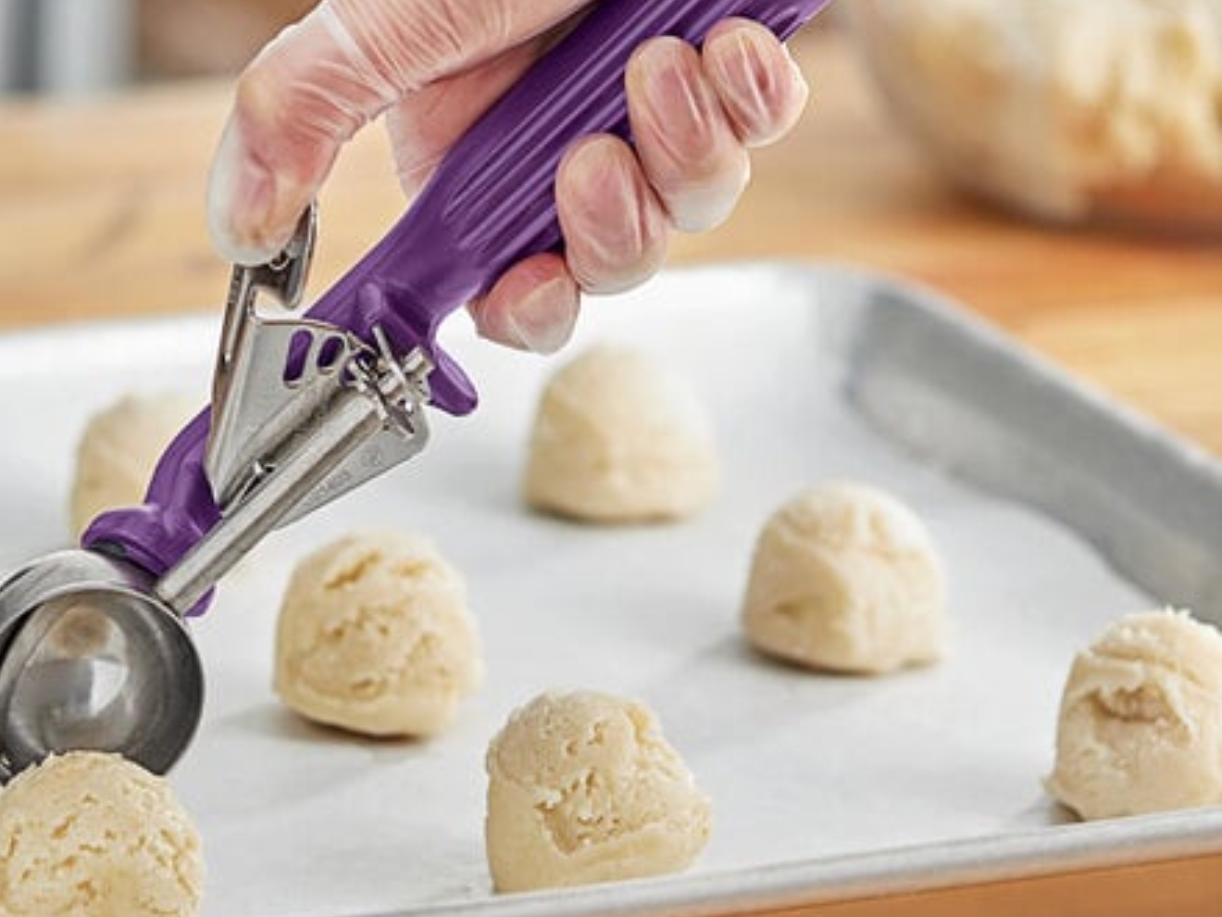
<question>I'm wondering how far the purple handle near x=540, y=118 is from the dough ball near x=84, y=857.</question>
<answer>6.0 in</answer>
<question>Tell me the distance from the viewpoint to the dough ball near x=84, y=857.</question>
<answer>30.0 in</answer>
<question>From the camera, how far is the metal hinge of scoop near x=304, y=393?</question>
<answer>31.0 in</answer>
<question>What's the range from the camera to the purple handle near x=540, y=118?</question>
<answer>30.9 in</answer>
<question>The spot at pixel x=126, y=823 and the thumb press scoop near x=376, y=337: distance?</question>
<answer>3.8 in</answer>
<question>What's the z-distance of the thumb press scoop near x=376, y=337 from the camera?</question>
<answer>31.1 in</answer>
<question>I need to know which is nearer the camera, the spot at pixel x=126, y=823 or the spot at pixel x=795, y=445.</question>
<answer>the spot at pixel x=126, y=823</answer>
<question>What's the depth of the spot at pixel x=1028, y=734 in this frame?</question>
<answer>34.5 in</answer>
